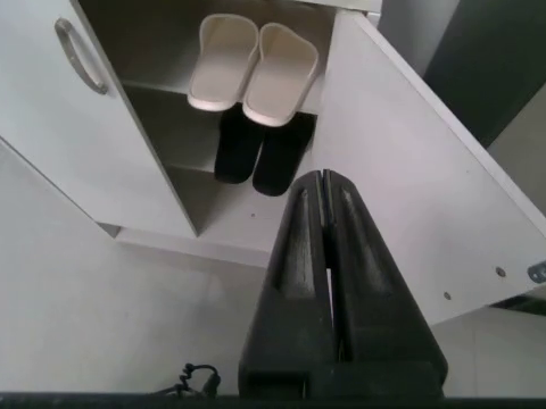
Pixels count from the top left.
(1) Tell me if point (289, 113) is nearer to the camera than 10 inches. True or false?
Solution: False
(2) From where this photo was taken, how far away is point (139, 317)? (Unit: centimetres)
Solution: ~102.9 centimetres
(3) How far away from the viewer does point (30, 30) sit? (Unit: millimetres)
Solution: ~362 millimetres
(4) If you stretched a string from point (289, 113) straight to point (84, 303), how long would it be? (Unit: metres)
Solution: ~0.859 metres
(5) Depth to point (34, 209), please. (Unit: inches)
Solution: ~45.7 inches
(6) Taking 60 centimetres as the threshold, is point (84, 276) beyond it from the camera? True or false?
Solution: True
